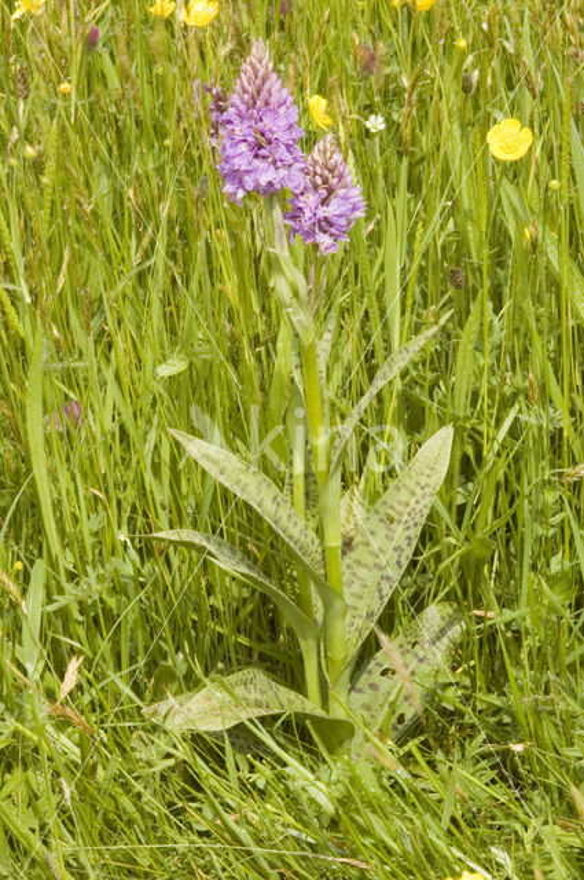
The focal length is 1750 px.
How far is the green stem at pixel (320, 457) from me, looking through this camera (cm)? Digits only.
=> 84.4
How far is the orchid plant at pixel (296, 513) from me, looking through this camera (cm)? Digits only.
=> 84.7
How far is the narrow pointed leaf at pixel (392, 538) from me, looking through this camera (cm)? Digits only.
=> 88.6
